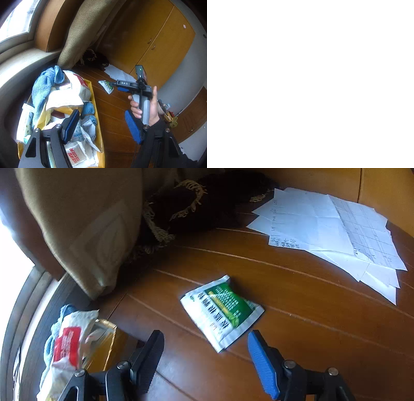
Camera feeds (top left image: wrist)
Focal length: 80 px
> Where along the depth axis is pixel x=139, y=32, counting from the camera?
50.2 centimetres.
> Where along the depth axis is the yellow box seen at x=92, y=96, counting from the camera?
25.5 centimetres.
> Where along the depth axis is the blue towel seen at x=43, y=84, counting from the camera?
15.5 centimetres.
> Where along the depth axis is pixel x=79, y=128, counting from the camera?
14.4 centimetres.
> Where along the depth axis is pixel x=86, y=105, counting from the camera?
20.4 centimetres.
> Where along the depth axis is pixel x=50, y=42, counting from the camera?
20.4 centimetres.
